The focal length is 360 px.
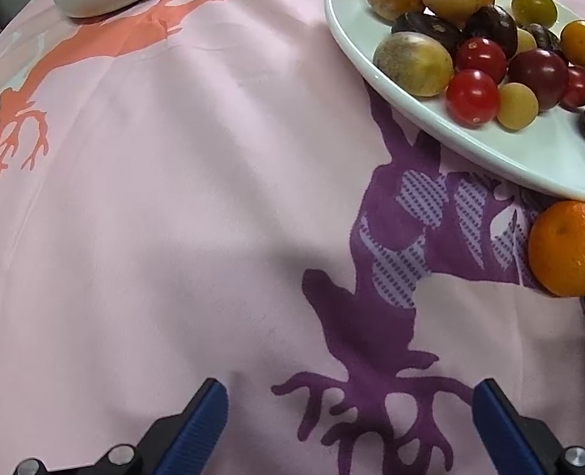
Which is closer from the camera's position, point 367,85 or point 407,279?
point 407,279

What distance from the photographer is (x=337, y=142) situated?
171 mm

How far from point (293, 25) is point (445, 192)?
0.484 ft

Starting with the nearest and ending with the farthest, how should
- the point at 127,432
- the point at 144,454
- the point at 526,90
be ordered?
the point at 144,454, the point at 127,432, the point at 526,90

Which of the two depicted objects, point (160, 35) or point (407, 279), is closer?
point (407, 279)

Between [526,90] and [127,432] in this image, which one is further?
[526,90]

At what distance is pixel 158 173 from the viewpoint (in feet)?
0.549

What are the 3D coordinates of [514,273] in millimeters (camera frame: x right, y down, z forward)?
(101, 14, 144)

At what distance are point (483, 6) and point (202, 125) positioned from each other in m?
0.178

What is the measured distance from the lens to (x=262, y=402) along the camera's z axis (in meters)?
0.127

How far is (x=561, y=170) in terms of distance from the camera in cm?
16.1

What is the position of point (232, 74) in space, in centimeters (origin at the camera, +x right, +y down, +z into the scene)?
(-3.7, -9.3, 19.1)

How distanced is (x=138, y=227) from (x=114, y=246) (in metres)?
0.014

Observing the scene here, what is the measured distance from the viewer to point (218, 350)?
0.443 feet

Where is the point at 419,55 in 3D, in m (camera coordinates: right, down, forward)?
(0.057, -0.090, 0.153)

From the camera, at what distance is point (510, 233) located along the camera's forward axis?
0.494 ft

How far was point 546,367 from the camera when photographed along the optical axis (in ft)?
0.410

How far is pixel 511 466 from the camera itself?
6.8cm

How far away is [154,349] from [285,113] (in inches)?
4.96

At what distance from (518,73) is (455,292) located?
136 mm

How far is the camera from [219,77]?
0.191 metres

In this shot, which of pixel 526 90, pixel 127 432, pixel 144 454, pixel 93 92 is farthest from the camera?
pixel 93 92

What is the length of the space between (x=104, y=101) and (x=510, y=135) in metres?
0.237
